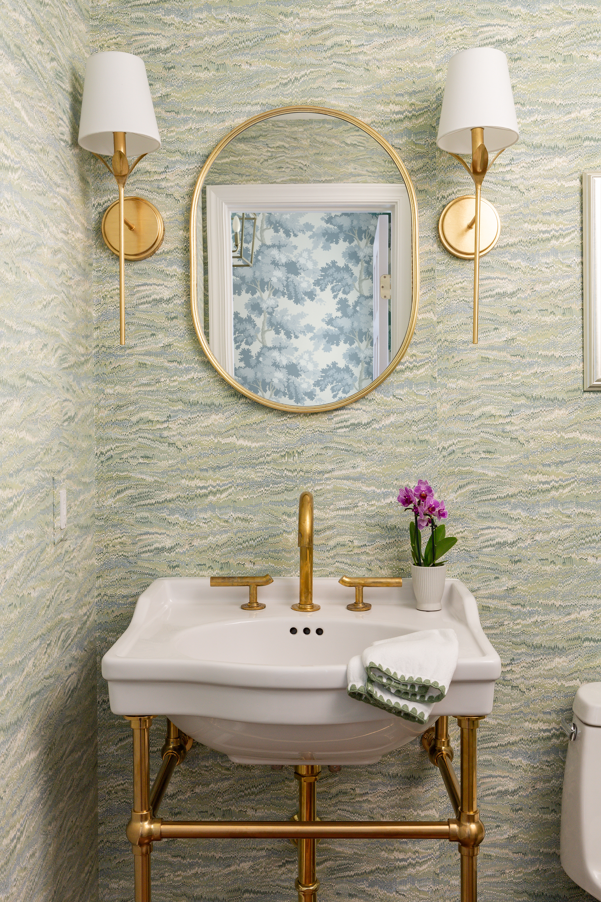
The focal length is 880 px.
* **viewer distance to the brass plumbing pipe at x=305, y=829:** 4.8 ft
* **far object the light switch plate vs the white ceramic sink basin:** The light switch plate
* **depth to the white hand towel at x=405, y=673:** 4.4 ft
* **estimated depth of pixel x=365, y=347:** 5.8 ft
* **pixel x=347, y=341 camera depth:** 5.8 ft
